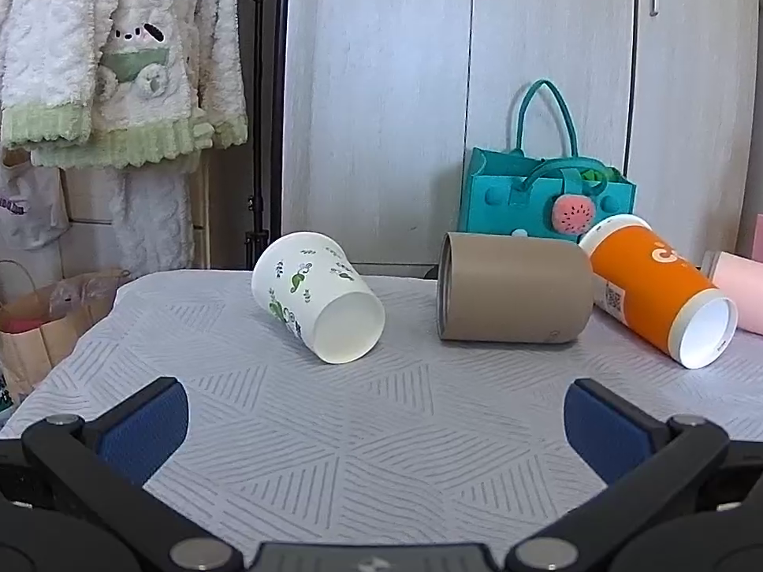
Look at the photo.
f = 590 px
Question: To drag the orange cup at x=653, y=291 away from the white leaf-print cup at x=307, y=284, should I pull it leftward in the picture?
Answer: No.

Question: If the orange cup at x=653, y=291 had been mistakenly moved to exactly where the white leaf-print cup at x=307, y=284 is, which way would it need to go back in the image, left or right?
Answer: Right.

